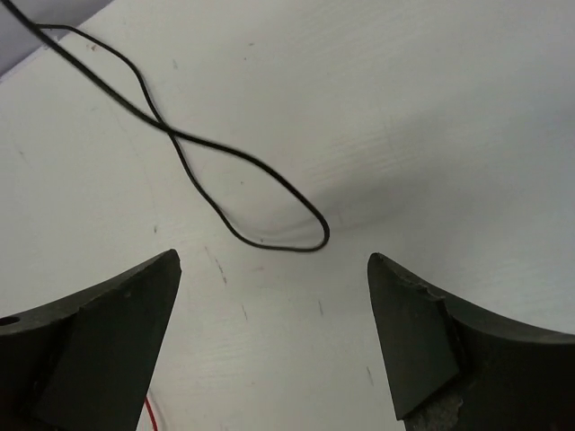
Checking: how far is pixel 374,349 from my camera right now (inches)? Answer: 9.6 in
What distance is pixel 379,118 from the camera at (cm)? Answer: 21.8 cm
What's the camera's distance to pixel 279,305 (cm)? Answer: 26.4 cm
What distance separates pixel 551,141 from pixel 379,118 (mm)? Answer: 93 mm
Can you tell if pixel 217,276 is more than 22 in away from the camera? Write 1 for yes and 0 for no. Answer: 0
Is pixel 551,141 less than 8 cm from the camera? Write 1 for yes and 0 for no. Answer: 0
